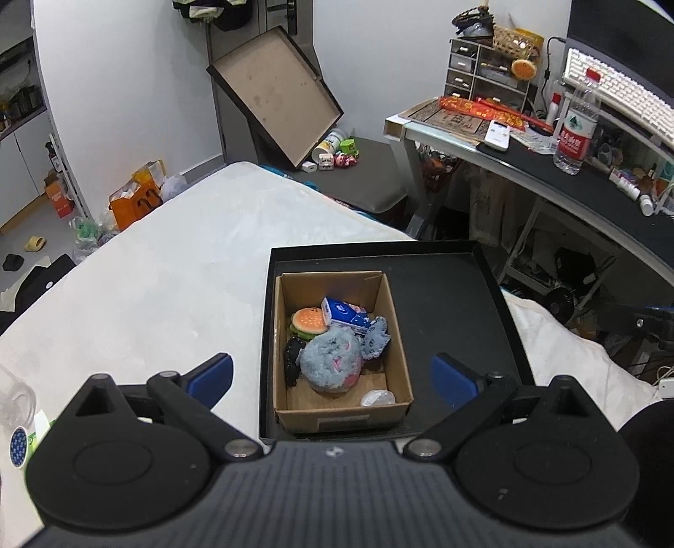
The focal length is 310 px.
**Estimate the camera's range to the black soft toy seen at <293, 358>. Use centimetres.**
Approx. 40.2 centimetres

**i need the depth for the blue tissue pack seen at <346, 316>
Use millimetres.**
Approx. 441 millimetres

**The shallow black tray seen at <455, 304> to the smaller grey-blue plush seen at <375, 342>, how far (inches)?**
Approx. 8.1 inches

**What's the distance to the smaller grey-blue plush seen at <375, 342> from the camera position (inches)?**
Approx. 15.9 inches

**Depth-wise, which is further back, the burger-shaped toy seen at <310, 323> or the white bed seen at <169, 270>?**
The white bed

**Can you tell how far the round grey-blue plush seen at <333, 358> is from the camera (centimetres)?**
Approx. 38.9 centimetres

